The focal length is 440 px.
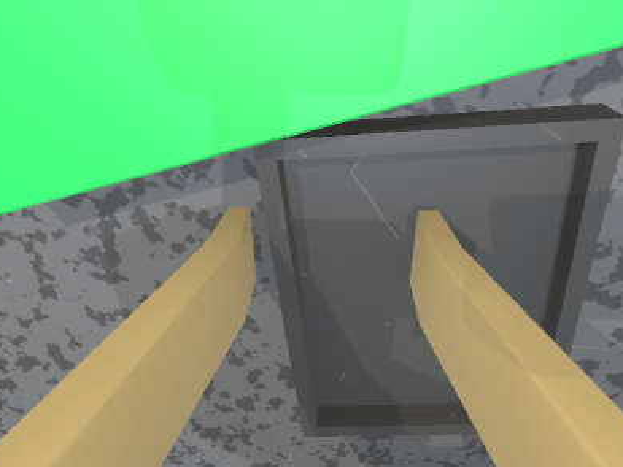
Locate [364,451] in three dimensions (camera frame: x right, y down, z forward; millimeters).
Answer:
(22, 85, 179)

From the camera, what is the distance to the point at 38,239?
13.5 cm

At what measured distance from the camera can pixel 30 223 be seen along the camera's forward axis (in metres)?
0.132

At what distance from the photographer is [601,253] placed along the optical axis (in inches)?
4.79

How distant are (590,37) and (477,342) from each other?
0.194 feet

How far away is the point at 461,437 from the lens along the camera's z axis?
0.558 ft

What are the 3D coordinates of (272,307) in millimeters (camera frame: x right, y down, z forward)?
(-12, 23, 142)

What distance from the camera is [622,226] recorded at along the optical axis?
117 mm

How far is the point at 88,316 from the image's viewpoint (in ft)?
0.494

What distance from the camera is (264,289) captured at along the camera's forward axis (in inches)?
5.45

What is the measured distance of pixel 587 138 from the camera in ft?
0.307
